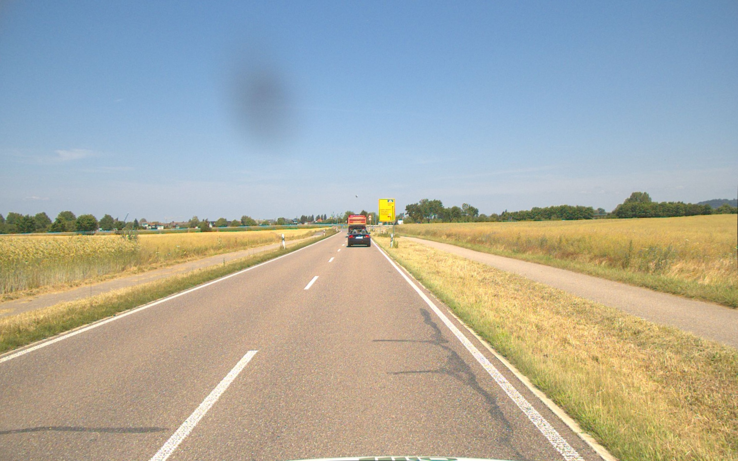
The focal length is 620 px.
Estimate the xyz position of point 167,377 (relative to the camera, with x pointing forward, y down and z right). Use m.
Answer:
(6.38, 1.48, -2.13)

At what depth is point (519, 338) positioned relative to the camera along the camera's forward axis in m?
8.35

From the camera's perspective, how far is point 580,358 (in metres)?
7.17

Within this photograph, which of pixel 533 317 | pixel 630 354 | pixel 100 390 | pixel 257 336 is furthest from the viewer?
pixel 533 317

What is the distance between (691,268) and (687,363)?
12.6m

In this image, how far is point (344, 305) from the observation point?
474 inches

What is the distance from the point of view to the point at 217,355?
7.42 meters

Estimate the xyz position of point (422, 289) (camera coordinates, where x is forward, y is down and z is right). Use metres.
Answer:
(15.45, 1.48, 1.19)

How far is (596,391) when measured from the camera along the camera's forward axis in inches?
224

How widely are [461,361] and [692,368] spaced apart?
8.70 feet

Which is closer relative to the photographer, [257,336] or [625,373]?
[625,373]

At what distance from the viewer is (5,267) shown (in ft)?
64.7

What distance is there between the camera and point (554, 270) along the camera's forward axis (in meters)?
23.0

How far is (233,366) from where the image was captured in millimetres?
6933

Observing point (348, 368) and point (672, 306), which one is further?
point (672, 306)

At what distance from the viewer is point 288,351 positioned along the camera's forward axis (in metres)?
7.64

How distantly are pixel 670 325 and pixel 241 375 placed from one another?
23.5 ft

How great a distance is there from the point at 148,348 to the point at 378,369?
318 centimetres

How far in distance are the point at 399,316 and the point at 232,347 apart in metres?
3.52

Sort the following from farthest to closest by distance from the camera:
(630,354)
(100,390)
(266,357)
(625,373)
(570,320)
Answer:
(570,320), (630,354), (266,357), (625,373), (100,390)

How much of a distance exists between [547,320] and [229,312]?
5.65 m

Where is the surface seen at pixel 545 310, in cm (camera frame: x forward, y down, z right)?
(1204, 155, 330)

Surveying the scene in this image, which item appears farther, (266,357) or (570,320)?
(570,320)
